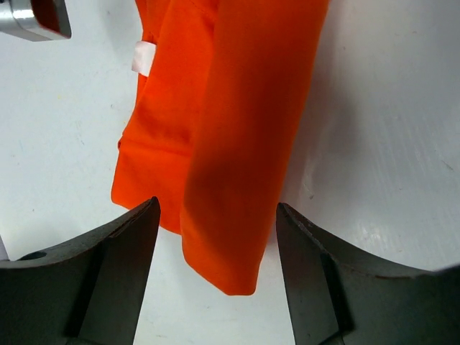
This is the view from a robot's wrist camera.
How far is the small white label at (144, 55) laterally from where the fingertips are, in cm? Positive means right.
-6.6
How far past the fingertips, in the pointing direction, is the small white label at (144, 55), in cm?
14.1
